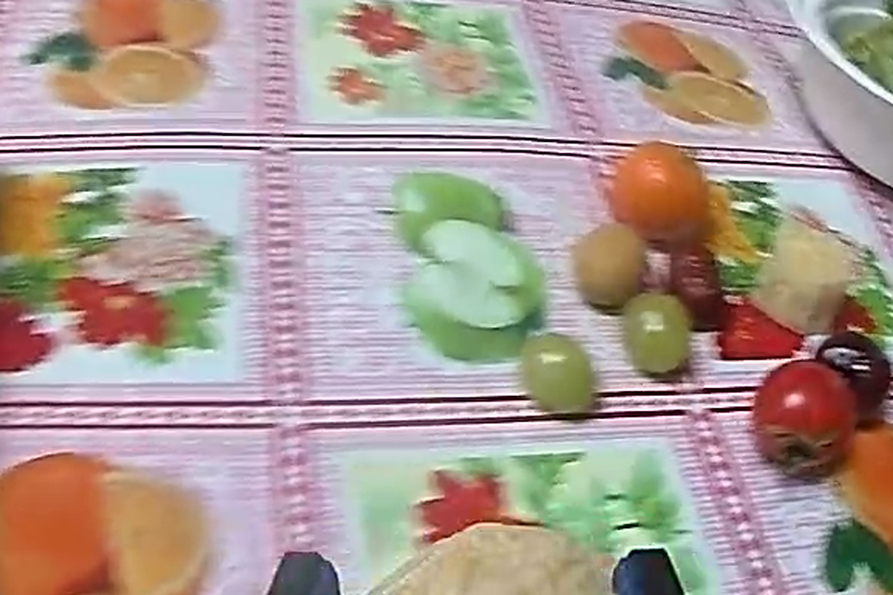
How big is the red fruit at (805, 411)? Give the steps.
Real size ≈ 3.3 cm
Edge pixels: (778, 466), (828, 366)
Apparent size = √((828 − 778)² + (466 − 366)²) = 112 px
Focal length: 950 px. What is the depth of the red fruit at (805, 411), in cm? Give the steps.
Distance from the camera = focal length × real size ÷ apparent size = 950 × 3.3 ÷ 112 = 28.0 cm
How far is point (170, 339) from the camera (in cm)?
27.4
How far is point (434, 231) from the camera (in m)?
0.326
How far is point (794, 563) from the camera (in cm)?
25.7
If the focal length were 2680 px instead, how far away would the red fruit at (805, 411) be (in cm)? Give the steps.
Distance from the camera = focal length × real size ÷ apparent size = 2680 × 3.3 ÷ 112 = 79.0 cm
